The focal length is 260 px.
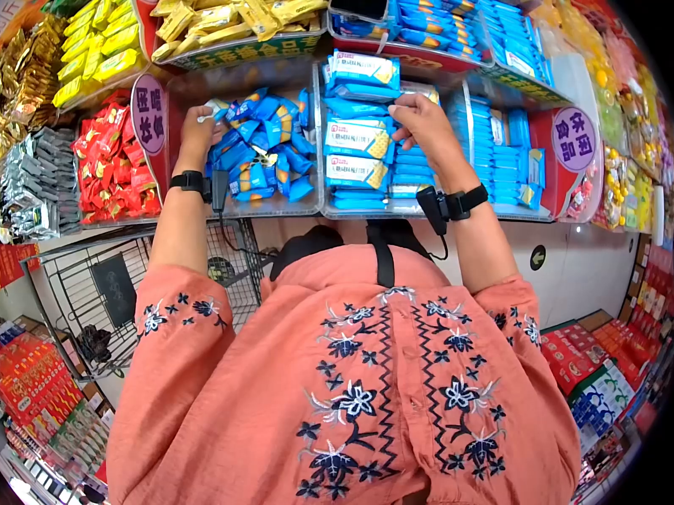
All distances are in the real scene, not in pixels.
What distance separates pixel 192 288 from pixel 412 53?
503 millimetres

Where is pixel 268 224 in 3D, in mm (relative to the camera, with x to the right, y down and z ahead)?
(-351, -145, 1298)

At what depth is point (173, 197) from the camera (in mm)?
319

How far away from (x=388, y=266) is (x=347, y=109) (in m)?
0.25

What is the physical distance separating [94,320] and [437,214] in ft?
3.60

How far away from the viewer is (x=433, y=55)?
0.35 m

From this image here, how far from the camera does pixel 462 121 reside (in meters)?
0.49

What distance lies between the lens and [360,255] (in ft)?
1.25

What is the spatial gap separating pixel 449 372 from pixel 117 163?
58.9cm

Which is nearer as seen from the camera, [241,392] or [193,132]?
[241,392]

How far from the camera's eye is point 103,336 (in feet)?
2.11

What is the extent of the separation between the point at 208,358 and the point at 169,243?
17.8 cm

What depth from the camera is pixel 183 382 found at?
159 mm

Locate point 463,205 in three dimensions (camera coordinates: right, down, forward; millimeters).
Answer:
(168, -60, 309)

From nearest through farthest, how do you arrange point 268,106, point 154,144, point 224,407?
point 224,407 < point 154,144 < point 268,106

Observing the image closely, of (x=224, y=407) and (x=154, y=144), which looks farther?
(x=154, y=144)

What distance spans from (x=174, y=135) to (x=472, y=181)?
53.3 cm

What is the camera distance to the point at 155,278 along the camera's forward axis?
0.838ft

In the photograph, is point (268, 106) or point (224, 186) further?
point (268, 106)

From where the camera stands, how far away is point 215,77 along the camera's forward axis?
438 mm

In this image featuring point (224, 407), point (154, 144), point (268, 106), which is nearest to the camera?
point (224, 407)

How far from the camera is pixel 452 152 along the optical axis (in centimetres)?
29.5

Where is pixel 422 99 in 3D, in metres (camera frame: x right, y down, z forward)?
(0.138, -0.226, 0.328)
